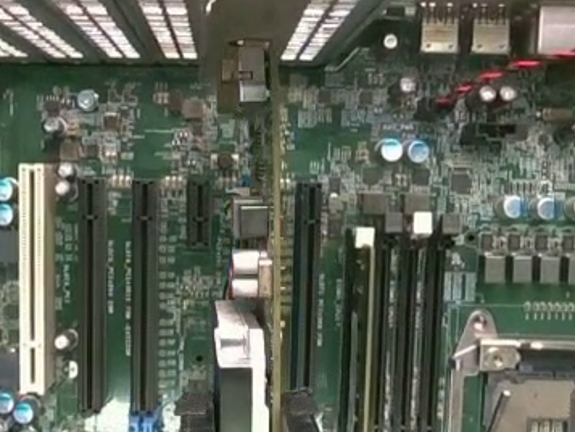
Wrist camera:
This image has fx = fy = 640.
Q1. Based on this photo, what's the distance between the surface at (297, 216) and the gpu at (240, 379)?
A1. 4.5 inches

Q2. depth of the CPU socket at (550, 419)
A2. 10.2 inches

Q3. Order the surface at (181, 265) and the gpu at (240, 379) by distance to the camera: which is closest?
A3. the gpu at (240, 379)

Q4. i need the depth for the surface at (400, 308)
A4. 9.8 inches

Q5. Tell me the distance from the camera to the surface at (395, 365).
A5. 9.9 inches

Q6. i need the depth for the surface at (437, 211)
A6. 9.9 inches

